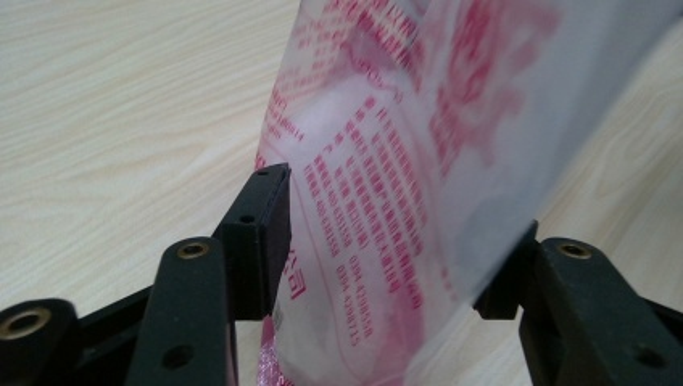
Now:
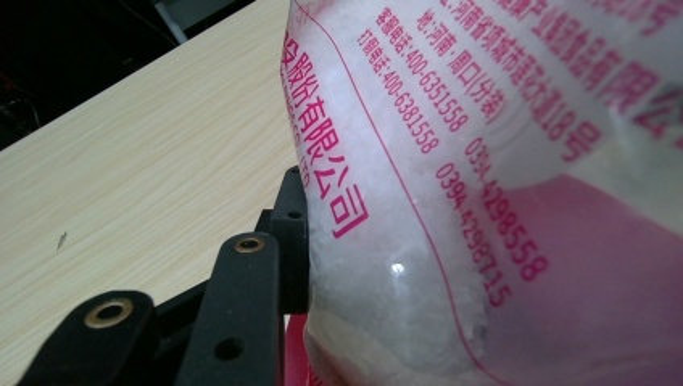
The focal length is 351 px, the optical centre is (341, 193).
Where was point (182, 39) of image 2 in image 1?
out of view
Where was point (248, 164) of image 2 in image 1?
[70, 92]
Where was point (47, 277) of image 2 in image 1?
out of view
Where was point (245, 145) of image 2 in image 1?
[69, 71]
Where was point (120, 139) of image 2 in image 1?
out of view
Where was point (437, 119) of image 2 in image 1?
moved
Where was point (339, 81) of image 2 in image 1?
moved
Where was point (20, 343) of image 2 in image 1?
out of view
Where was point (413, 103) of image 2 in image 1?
moved
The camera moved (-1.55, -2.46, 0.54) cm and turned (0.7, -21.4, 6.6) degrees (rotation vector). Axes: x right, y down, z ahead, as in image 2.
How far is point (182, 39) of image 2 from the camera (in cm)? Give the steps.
Same point in image 1: out of view, so can't triangulate
Depth ≈ 140.3 cm
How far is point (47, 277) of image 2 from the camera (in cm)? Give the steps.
Same point in image 1: out of view, so can't triangulate
Depth ≈ 24.7 cm
